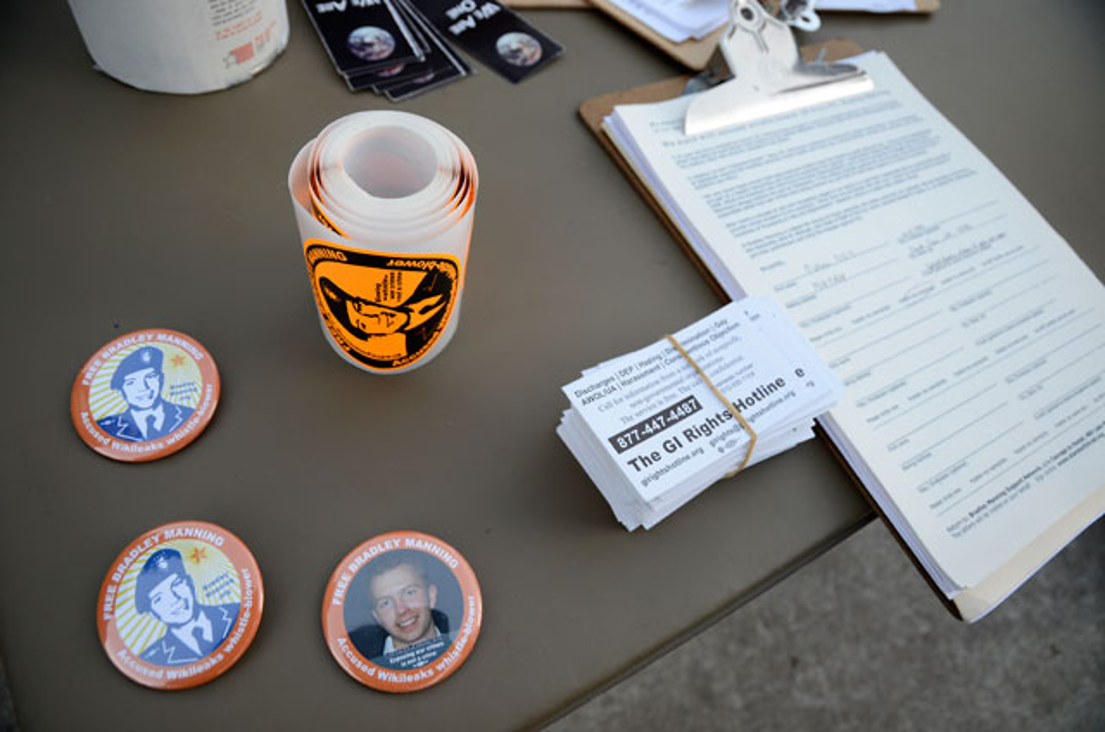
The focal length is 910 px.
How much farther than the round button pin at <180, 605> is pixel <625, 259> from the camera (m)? Roughly 0.100 metres.
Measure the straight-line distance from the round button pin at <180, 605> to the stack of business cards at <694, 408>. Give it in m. Roughly 0.178 metres.
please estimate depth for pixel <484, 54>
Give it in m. Roughly 0.426 metres.
